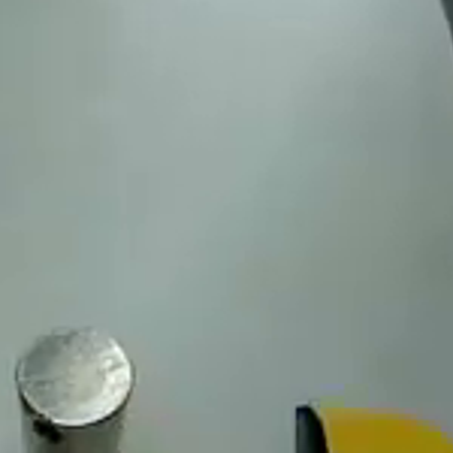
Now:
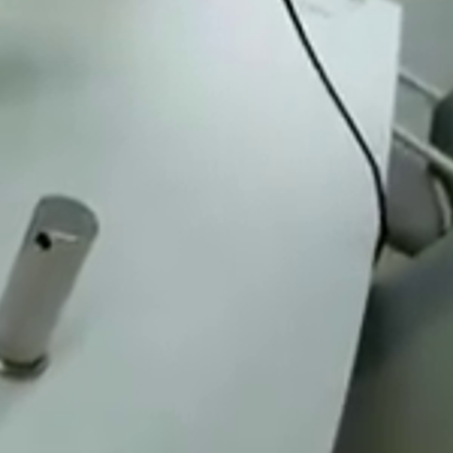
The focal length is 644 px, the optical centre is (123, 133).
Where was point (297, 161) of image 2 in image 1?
[347, 26]
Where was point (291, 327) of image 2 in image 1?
[422, 273]
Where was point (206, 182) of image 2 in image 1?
[254, 98]
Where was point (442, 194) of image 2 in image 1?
out of view
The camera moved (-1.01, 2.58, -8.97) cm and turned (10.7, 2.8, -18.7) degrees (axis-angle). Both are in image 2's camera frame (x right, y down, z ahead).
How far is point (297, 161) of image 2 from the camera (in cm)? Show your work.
Match in image 1: (347, 26)
Lens distortion: too large to triangulate
Estimated depth ≈ 46.0 cm
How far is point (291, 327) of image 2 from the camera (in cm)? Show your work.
Match in image 1: (422, 273)
Lens distortion: too large to triangulate
Estimated depth ≈ 28.8 cm
